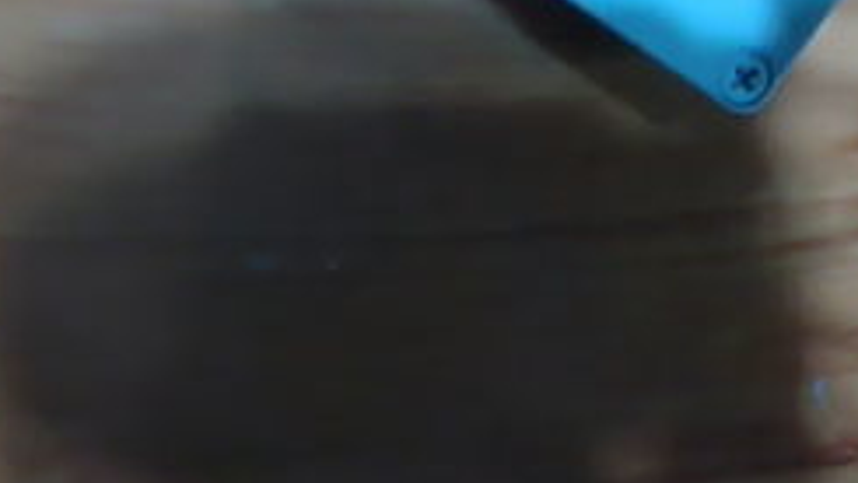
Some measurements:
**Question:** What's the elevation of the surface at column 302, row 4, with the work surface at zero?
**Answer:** 0.0 cm

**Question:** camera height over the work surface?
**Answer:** 40.1 cm

